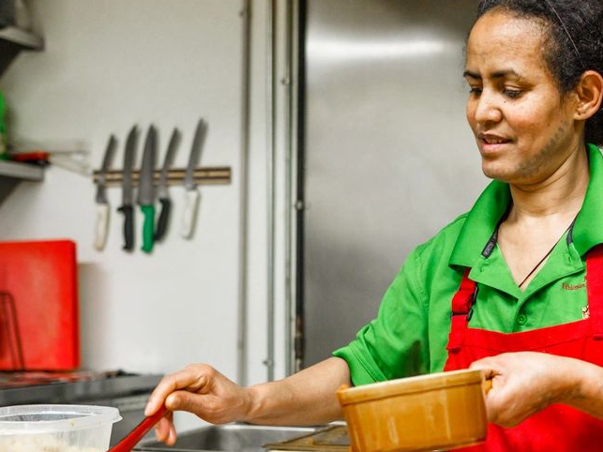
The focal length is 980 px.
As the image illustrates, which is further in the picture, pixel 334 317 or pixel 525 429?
pixel 334 317

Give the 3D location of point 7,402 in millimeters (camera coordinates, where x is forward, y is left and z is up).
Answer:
(2931, 846, -513)

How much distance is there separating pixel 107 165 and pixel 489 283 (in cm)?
237

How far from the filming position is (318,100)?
342 centimetres

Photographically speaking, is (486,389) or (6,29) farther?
(6,29)

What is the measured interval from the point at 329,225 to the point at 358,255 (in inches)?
5.7

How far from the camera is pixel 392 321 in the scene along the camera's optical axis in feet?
5.47

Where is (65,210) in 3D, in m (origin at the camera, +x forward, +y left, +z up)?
(3.73, 0.87, 0.06)

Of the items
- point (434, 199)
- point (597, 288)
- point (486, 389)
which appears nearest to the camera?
point (486, 389)

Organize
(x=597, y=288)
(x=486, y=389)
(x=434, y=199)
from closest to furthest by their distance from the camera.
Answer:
(x=486, y=389) < (x=597, y=288) < (x=434, y=199)

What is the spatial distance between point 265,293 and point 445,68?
0.98 metres

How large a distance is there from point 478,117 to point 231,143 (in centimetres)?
211

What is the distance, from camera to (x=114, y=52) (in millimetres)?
3664

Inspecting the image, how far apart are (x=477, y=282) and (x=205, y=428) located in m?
1.26

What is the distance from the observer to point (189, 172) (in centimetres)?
347

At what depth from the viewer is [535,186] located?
1528 mm

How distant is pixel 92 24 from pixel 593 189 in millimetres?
2647

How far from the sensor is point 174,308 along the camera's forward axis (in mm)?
3530

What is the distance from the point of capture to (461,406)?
0.92 meters

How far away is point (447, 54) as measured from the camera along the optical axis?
3.25 m

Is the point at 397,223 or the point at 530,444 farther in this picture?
the point at 397,223

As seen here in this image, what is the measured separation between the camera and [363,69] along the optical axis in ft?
11.0

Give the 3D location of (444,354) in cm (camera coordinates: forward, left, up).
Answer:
(156, -23, -21)
